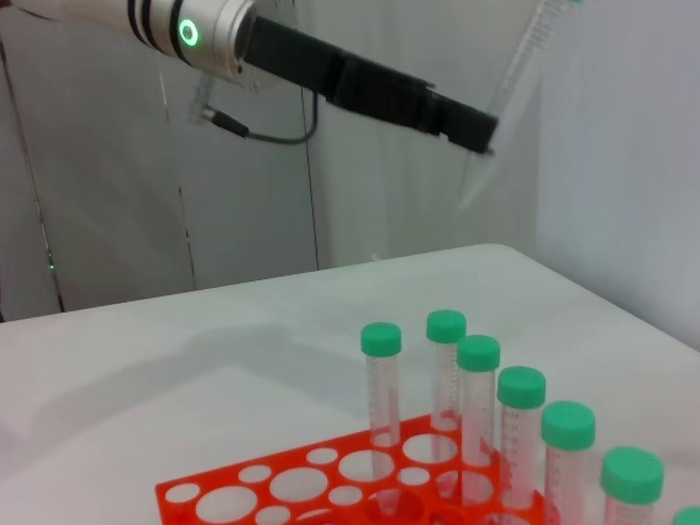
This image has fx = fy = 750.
Next: the spot at 295,240 or the spot at 420,308, which is closer to the camera? -> From the camera's viewpoint, the closer of the spot at 295,240 and the spot at 420,308 is the spot at 420,308.
Work out whether the spot at 566,466 or the spot at 668,388 is the more distant one. -> Given the spot at 566,466 and the spot at 668,388, the farther one from the lens is the spot at 668,388.
Taking depth into account, what's the distance between the spot at 236,229 and the spot at 59,213, in centimeters? -> In the real scene, the spot at 236,229 and the spot at 59,213 are separated by 35.5 centimetres, point to point.
Which has more distance from the camera: the spot at 546,182 or the spot at 59,213? -> For the spot at 59,213 versus the spot at 546,182, the deeper object is the spot at 59,213.
From where this photo was taken, how far away is the spot at 236,229, in centimeters? -> Measured from the camera, the spot at 236,229 is 164.7 centimetres away.
